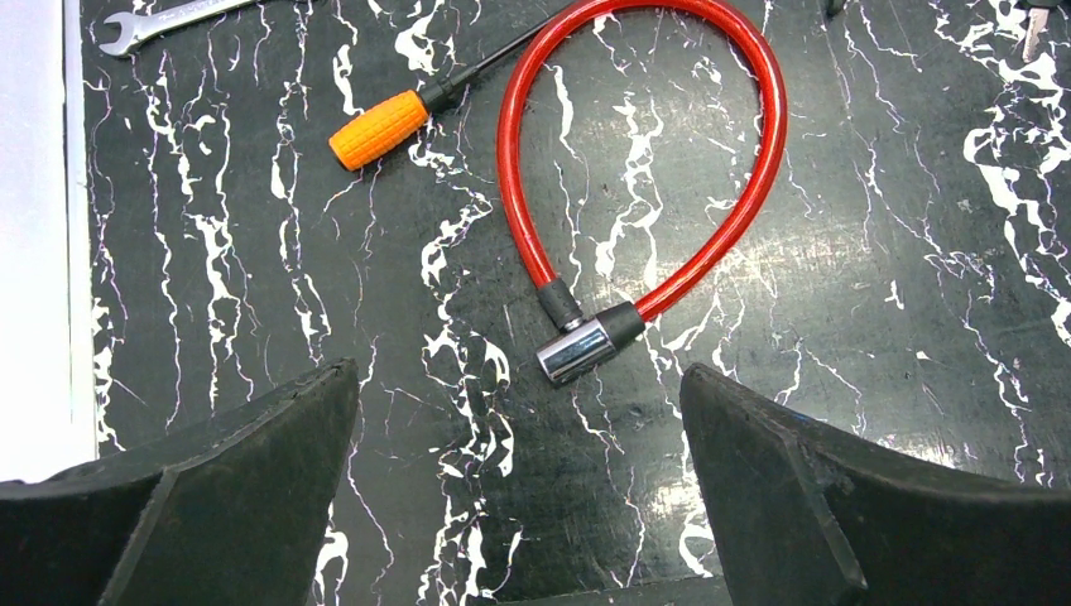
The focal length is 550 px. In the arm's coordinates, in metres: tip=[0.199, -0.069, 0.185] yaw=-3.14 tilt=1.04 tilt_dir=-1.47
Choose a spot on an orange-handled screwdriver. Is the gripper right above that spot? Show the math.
Orange-handled screwdriver: pixel (373, 133)
Going straight down, the gripper lands at: (565, 383)
Offset right in the picture ~ -0.116 m
Offset up in the picture ~ 0.151 m
Picture right, in the arm's axes = (cos(yaw), sin(yaw)) = (cos(-3.14), sin(-3.14)) = (-1.000, -0.002)
Picture up, in the arm's axes = (-sin(yaw), cos(yaw)) = (0.002, -1.000)
Move = offset right * picture right + offset up * picture up = -0.116 * (-1.000, -0.002) + 0.151 * (0.002, -1.000) = (0.116, -0.151) m
Target = tip + move = (0.199, -0.069) + (0.116, -0.151) = (0.315, -0.220) m
Distance to move = sqrt(0.116**2 + (-0.151)**2) = 0.190 m
Lined up (within 0.02 m)? 0.190 >= 0.02, so no
